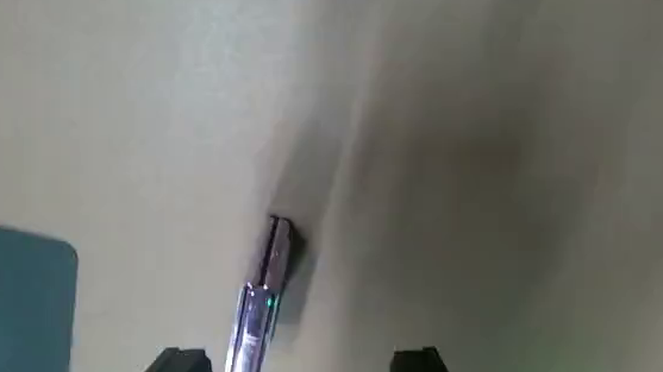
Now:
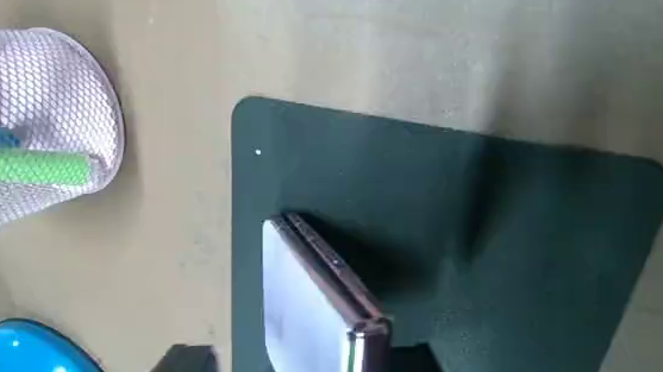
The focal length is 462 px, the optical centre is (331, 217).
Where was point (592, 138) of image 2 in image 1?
[27, 220]
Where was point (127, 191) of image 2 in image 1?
out of view
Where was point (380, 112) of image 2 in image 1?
out of view
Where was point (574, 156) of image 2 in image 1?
[21, 229]
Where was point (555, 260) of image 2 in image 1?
[26, 286]
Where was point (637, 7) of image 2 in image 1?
[31, 158]
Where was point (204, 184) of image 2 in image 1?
out of view
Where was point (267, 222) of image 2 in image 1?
out of view
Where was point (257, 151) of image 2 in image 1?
out of view
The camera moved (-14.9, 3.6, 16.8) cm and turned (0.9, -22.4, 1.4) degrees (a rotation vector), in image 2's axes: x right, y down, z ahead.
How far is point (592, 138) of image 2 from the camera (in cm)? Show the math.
Match in image 1: (27, 220)
Lens distortion: small
Without the rotation = (27, 220) rotated by (-0.9, 22.4, -1.4) degrees = (242, 231)
Shift in x = 242 - 592 = -350 px
Pixels from centre = 242 - 331 = -89 px
Depth = (focal length * move right - pixels from centre * move ahead) / shift = (462 * (-14.9) - (-89) * 16.8) / (-350) = (-6883.8 - (-1495.2)) / (-350) = -5388.6 / (-350) = 15.4 cm
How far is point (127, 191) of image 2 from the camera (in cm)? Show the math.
Match in image 1: out of view, so can't triangulate
Depth: about 23.5 cm
